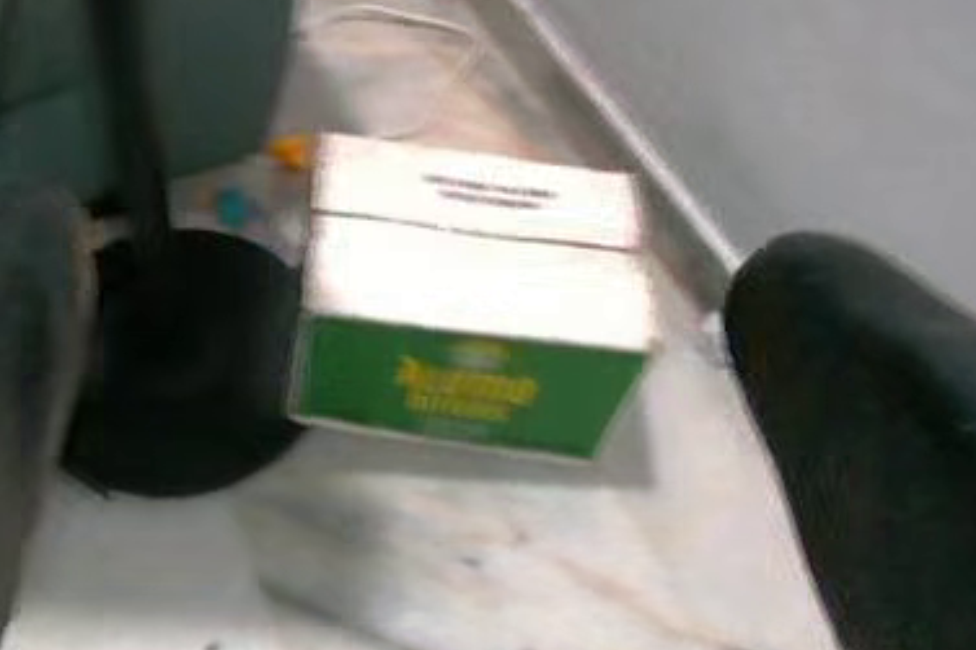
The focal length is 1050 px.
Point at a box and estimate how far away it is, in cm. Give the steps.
Location: (475, 306)
Endpoints: (305, 276), (654, 325)
Size in pixels = √((654 − 305)² + (325 − 276)²) = 352 px
True size ≈ 27.2 cm
Distance = focal length × true size / size in pixels = 1050 × 27.2 / 352 = 81.1 cm
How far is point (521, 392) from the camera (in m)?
0.85
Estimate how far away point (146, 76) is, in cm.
73.7
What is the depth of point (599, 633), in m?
0.82
